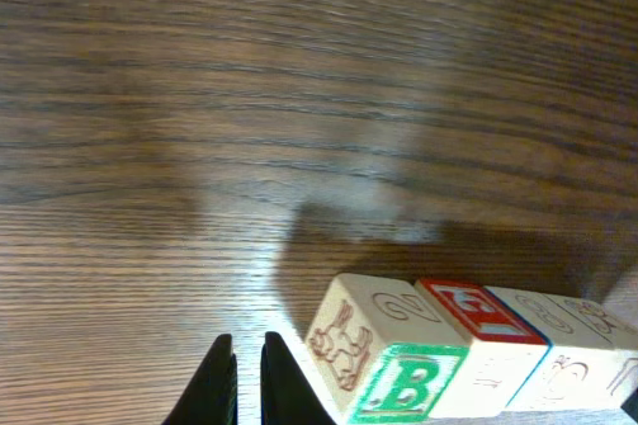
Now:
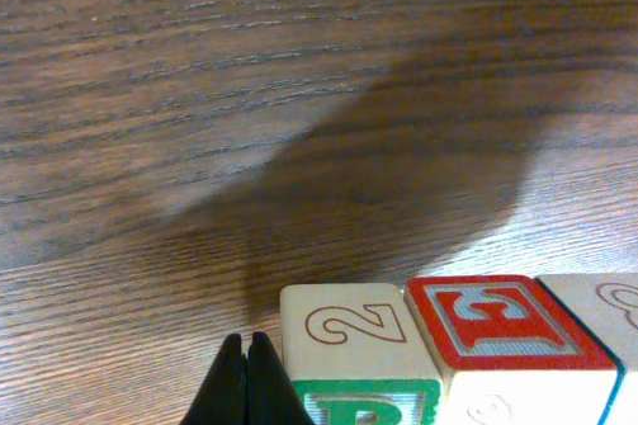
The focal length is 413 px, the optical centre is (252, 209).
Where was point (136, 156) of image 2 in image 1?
[101, 129]
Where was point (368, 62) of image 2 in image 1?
[321, 90]
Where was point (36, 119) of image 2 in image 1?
[18, 79]
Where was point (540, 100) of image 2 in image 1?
[477, 156]
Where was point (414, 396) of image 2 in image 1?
moved
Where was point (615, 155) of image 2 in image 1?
[543, 220]
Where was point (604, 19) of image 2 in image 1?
[541, 97]
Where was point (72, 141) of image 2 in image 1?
[47, 104]
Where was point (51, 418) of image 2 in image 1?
out of view
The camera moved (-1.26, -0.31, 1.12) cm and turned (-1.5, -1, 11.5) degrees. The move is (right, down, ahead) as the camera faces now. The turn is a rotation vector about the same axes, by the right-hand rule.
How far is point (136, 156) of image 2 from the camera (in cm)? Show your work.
Match in image 1: (101, 129)
Lens distortion: small
Corrected for the turn = (101, 129) rotated by (1.5, 1, -11.5) degrees = (94, 149)
Shift in x = 94 − 136 = -42 px
Pixels from centre = 94 − 252 = -158 px
Depth = (focal length × move right − pixels from centre × move ahead) / shift = (413 × (-1.26) − (-158) × 1.12) / (-42) = (-520.38 − (-176.96)) / (-42) = -343.42 / (-42) = 8.2 cm
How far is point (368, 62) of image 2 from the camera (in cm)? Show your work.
Match in image 1: (321, 90)
Lens distortion: small
Corrected for the turn = (321, 90) rotated by (1.5, 1, -11.5) degrees = (302, 66)
Shift in x = 302 − 368 = -66 px
Pixels from centre = 302 − 252 = 50 px
Depth = (focal length × move right − pixels from centre × move ahead) / shift = (413 × (-1.26) − 50 × 1.12) / (-66) = (-520.38 − 56) / (-66) = -576.38 / (-66) = 8.7 cm
